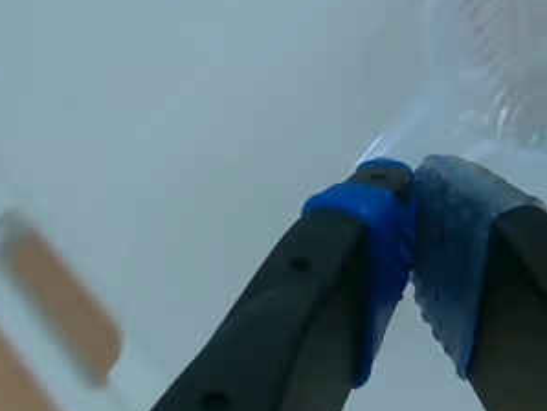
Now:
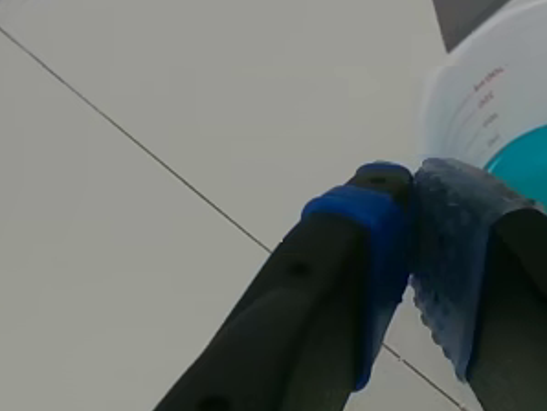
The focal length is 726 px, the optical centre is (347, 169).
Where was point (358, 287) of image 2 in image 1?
on the gripper
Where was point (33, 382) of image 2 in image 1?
out of view
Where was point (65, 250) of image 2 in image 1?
out of view
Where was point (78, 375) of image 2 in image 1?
out of view
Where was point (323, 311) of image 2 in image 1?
on the gripper
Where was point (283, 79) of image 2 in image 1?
out of view
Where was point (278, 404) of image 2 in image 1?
on the gripper
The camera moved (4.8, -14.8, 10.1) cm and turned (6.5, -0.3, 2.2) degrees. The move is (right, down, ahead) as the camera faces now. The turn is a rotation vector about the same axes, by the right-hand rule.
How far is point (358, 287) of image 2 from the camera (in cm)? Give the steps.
Same point in image 1: it moves with the camera, so can't triangulate
Depth ~ 9.4 cm
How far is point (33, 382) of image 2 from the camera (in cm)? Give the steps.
Same point in image 1: out of view, so can't triangulate
Depth ~ 29.0 cm
